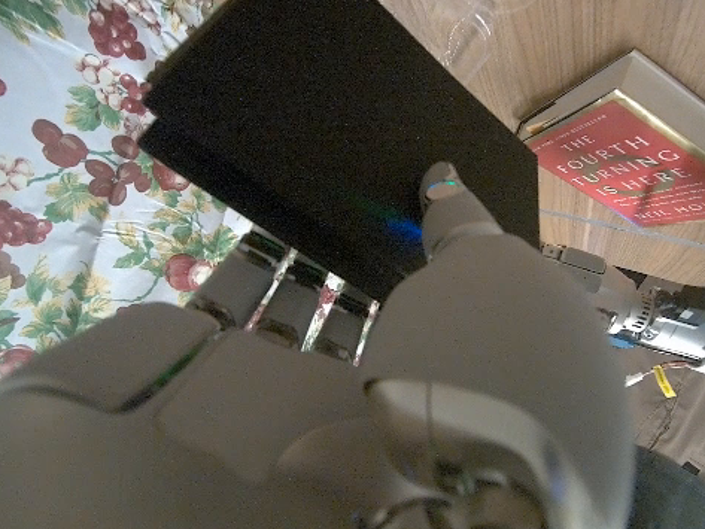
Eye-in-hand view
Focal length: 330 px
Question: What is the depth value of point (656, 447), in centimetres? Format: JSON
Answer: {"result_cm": 89.7}

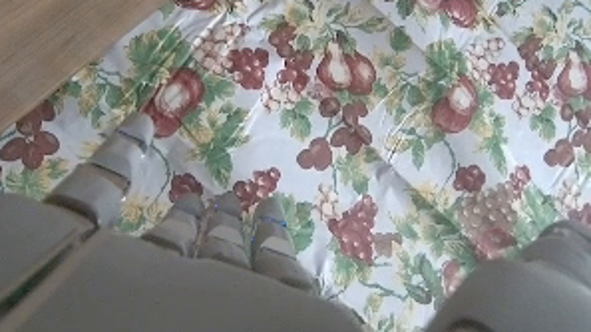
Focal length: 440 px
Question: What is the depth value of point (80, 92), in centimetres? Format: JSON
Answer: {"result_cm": 55.4}

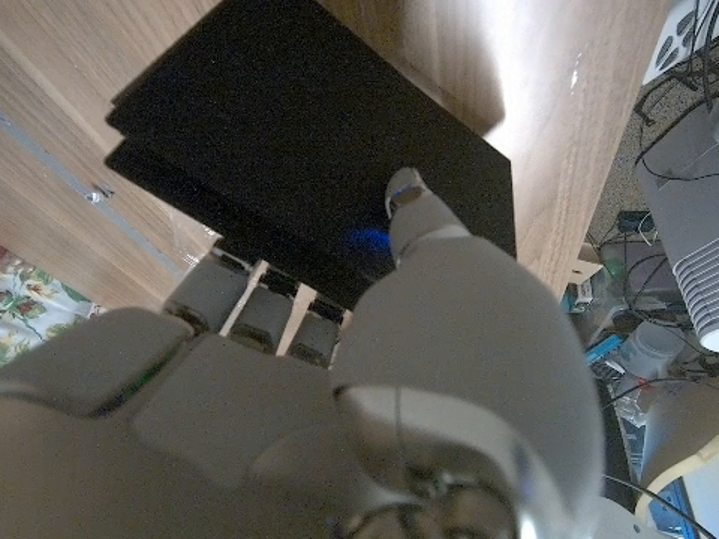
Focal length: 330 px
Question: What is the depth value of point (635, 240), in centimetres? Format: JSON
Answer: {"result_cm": 128.8}

